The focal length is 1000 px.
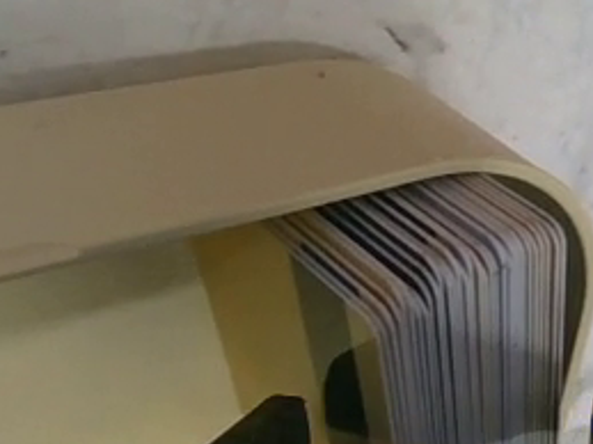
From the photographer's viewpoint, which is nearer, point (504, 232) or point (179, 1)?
point (504, 232)

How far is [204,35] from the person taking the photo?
0.156 metres

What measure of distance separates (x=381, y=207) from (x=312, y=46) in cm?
4.6

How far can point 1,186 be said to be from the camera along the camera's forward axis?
0.121 meters

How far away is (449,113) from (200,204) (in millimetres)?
46

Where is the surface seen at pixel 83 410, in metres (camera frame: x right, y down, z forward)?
(-0.035, 0.033, 0.178)

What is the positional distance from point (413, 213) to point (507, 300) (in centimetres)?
1.6

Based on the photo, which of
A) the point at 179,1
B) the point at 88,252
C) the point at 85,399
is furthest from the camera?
the point at 85,399

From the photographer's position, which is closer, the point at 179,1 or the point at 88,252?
the point at 88,252

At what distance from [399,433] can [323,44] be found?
0.222 feet

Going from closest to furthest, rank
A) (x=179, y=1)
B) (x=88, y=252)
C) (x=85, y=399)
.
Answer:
1. (x=88, y=252)
2. (x=179, y=1)
3. (x=85, y=399)

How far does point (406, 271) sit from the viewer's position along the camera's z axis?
0.121m

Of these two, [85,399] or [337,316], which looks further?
[85,399]

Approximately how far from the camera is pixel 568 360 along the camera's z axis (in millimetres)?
143

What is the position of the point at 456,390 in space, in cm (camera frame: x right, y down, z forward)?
(2.1, 2.2, 13.0)

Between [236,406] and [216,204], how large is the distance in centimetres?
8.4

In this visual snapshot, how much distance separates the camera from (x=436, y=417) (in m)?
0.131

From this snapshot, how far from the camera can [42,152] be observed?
129 millimetres

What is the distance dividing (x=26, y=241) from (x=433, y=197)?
4.9cm

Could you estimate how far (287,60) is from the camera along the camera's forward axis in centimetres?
16.5

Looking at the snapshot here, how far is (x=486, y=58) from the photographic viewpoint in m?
0.183

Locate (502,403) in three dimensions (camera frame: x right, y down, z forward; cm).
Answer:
(2.9, 2.6, 13.7)

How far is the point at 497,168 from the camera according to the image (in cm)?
13.2
